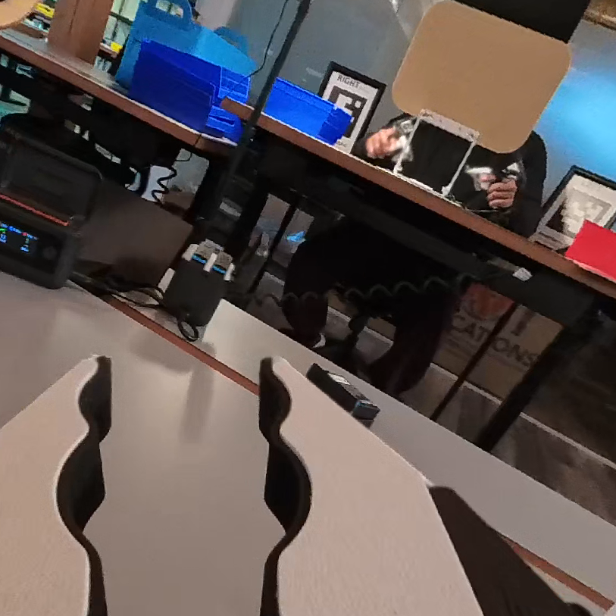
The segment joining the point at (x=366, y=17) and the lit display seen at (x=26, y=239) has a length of 3.78 metres.
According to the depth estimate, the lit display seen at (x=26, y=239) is 0.45 metres from the camera.
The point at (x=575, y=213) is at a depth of 2.59 metres.
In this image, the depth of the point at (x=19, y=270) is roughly 0.45 metres.
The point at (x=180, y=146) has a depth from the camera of 1.95 metres.
